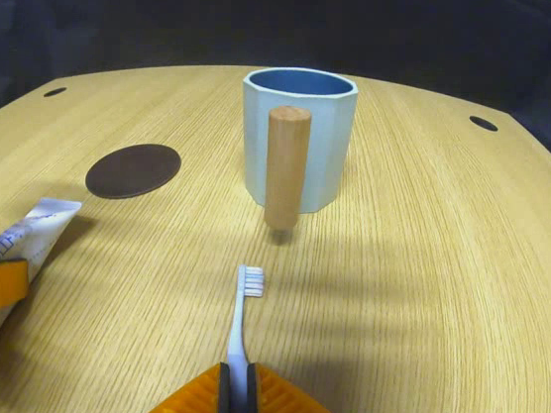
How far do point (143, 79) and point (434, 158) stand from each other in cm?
50.9

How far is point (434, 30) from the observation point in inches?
17.04

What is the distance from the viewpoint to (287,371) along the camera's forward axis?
0.139 metres

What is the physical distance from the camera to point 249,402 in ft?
0.319

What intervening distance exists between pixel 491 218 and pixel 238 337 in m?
0.250

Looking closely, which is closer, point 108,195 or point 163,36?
point 108,195

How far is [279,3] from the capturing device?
1.513 feet

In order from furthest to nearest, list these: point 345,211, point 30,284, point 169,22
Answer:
point 169,22
point 345,211
point 30,284

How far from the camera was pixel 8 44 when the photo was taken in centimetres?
41.9

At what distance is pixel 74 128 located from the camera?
357mm

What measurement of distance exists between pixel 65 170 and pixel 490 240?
40.5 centimetres

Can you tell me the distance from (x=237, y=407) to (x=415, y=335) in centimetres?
11.0

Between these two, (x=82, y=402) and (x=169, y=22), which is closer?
(x=82, y=402)

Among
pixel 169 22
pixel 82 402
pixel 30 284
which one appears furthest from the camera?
pixel 169 22

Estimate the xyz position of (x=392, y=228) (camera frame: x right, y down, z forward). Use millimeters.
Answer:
(89, 17, 228)

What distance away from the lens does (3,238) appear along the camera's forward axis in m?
0.133

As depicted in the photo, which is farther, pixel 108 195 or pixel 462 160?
pixel 462 160

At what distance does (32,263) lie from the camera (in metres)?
0.156

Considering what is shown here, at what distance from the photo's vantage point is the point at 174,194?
24.7cm

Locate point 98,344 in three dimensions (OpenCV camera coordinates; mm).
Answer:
(-96, 85, 140)

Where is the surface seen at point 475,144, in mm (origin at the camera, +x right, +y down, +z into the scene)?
(279, -104, 369)

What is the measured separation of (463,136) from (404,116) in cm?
9.2

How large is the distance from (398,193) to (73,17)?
2.464 ft
